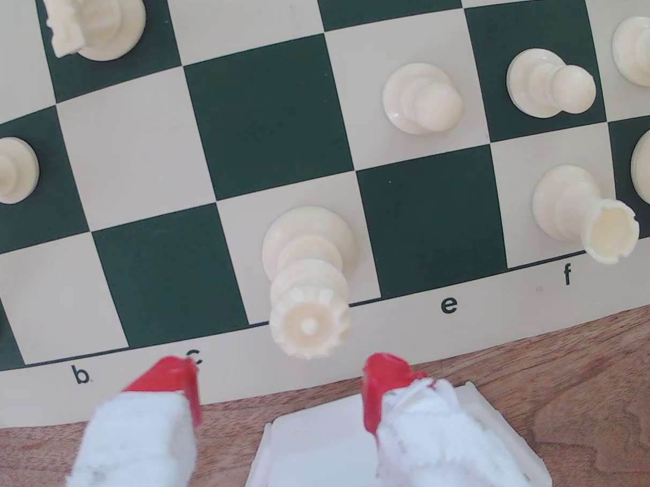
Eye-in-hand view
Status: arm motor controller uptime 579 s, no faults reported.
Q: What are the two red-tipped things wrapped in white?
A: Your gripper fingers
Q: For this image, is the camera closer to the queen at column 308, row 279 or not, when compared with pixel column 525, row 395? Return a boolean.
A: True
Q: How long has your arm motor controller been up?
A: It has been up for 579 seconds.
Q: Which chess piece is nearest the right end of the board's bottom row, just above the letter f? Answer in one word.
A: Rook
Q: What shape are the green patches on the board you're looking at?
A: Square
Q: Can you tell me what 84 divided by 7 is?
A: It's 12
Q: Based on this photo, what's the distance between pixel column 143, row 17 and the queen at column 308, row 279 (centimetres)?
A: Approx. 7.9 centimeters.
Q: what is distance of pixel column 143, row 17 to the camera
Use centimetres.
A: Approx. 15.3 centimeters.
